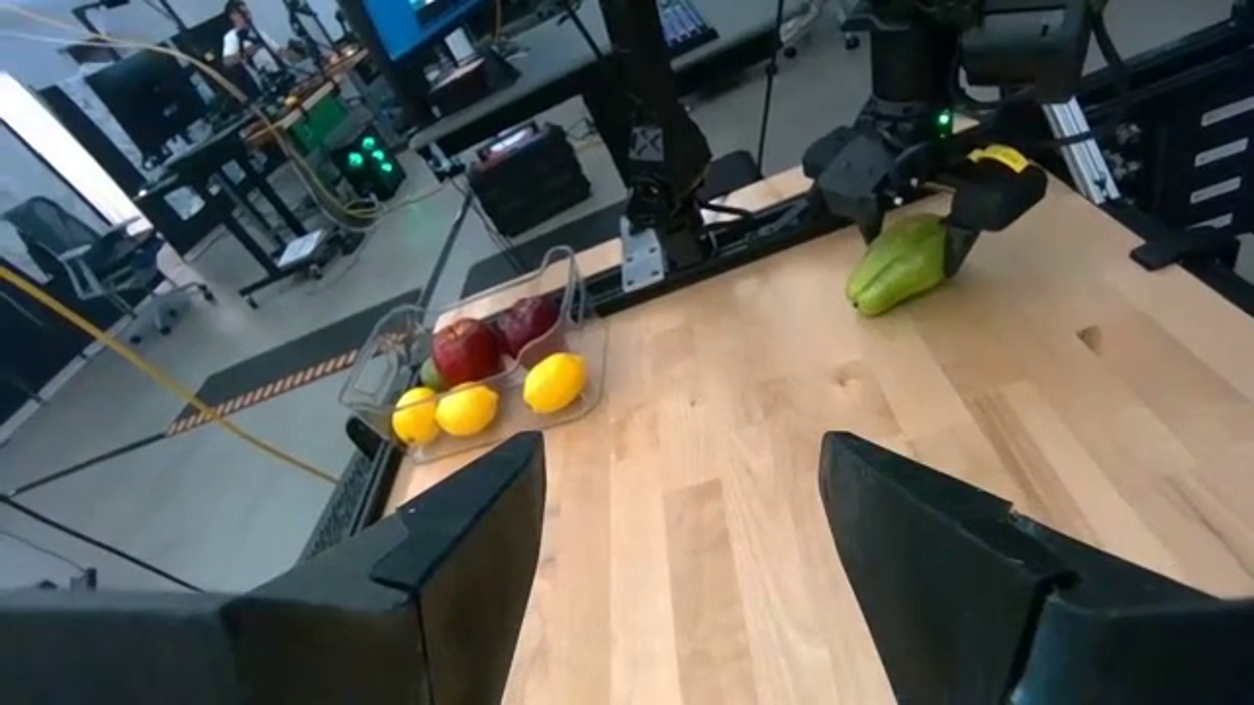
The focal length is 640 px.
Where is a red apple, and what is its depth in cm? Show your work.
Position in the image: (463, 349)
Endpoints: (433, 362), (496, 341)
Size in pixels = √((496 − 433)² + (362 − 341)²) = 66 px
True size ≈ 7.0 cm
Depth = focal length × true size / size in pixels = 640 × 7.0 / 66 = 67.9 cm
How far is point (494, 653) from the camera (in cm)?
8.0
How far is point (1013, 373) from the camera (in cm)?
46.3
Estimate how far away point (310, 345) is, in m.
3.42
